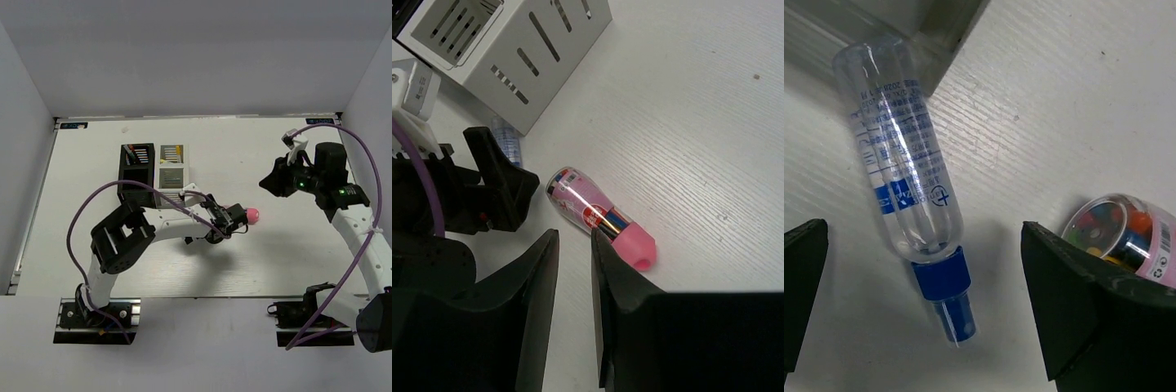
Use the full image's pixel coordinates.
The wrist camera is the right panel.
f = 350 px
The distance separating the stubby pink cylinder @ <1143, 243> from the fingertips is 8.7 centimeters.
